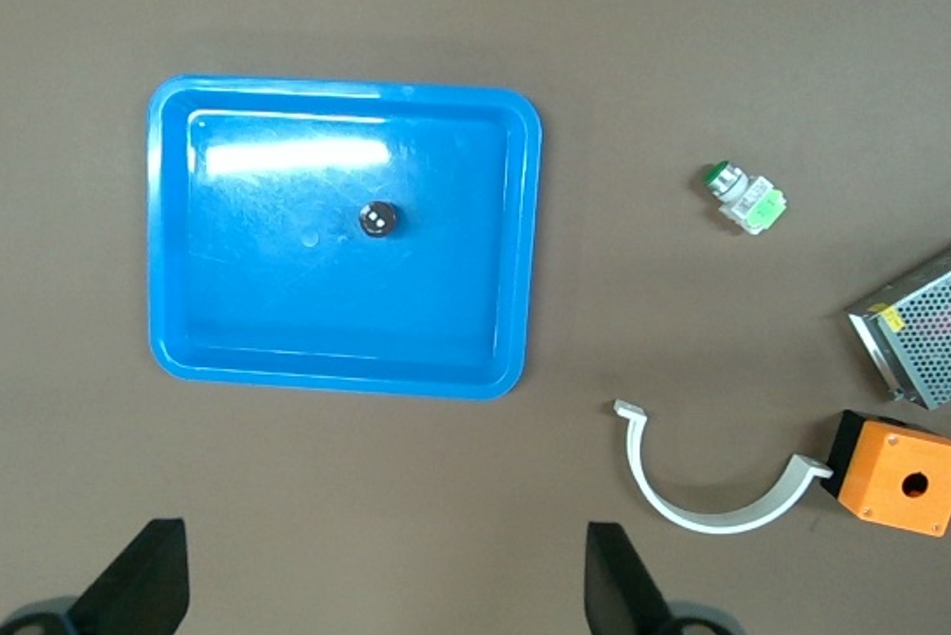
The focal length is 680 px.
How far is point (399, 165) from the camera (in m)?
0.59
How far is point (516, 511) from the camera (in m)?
0.64
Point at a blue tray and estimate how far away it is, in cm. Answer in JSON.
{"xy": [273, 289], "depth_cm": 61.6}
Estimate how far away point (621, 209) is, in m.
0.59
